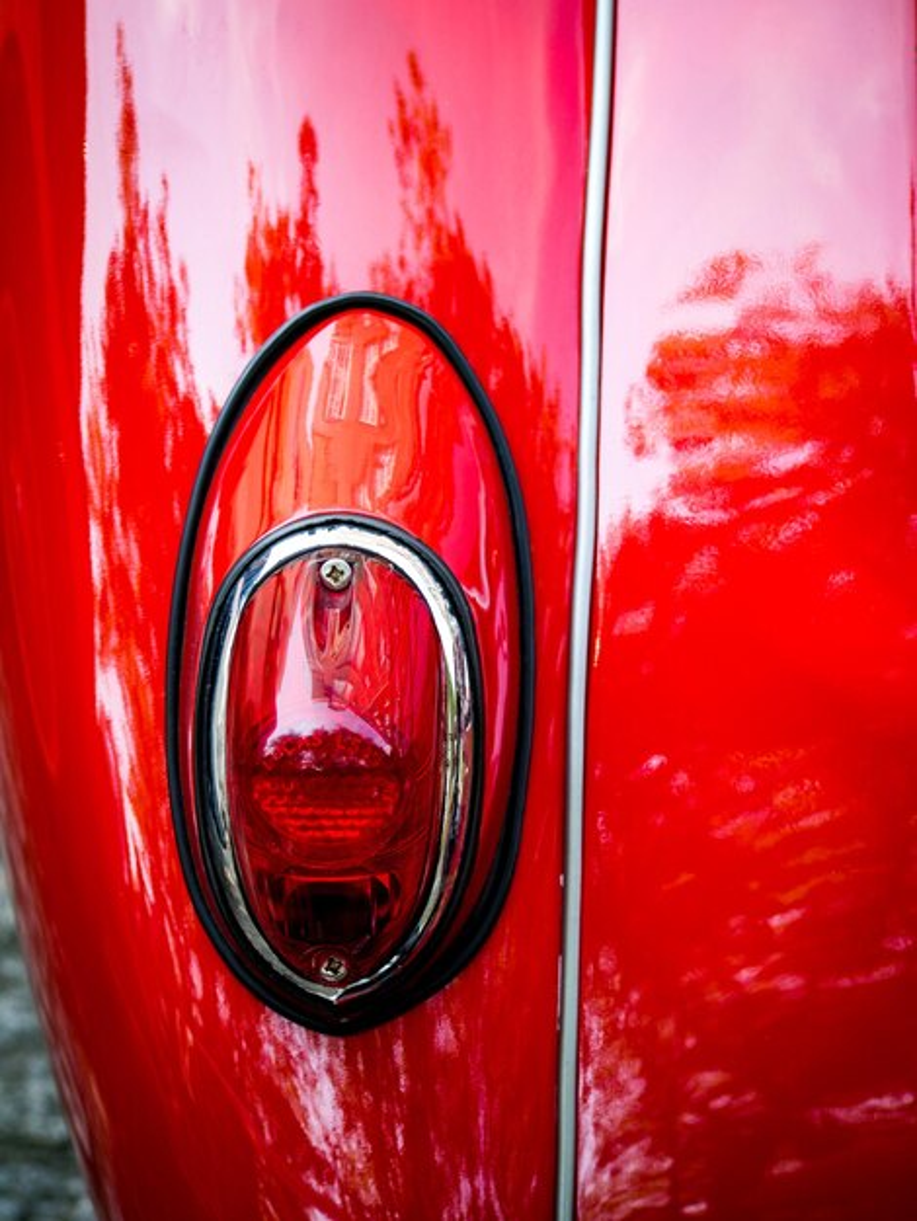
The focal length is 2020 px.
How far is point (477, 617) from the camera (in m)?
0.50
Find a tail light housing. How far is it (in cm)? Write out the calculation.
Location: (350, 669)
Endpoints: (338, 1026), (361, 295)
Apparent span = sqrt((361 - 338)**2 + (1026 - 295)**2) = 731 px
Physical span ~ 17.9 cm
Depth = focal length * physical span / apparent span = 2020 * 17.9 / 731 = 49.5 cm
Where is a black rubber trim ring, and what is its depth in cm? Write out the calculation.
Location: (523, 714)
Endpoints: (336, 299), (371, 1024)
Apparent span = sqrt((371 - 336)**2 + (1024 - 299)**2) = 726 px
Physical span ~ 18.2 cm
Depth = focal length * physical span / apparent span = 2020 * 18.2 / 726 = 50.6 cm
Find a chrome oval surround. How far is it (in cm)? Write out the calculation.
Location: (453, 730)
Endpoints: (336, 519), (344, 1003)
Apparent span = sqrt((344 - 336)**2 + (1003 - 519)**2) = 484 px
Physical span ~ 11.8 cm
Depth = focal length * physical span / apparent span = 2020 * 11.8 / 484 = 49.2 cm
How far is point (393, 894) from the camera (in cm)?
48.9
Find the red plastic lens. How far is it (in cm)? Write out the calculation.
Location: (336, 759)
Endpoints: (332, 982), (336, 556)
Apparent span = sqrt((336 - 332)**2 + (982 - 556)**2) = 426 px
Physical span ~ 10.2 cm
Depth = focal length * physical span / apparent span = 2020 * 10.2 / 426 = 48.4 cm
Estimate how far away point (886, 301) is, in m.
0.51
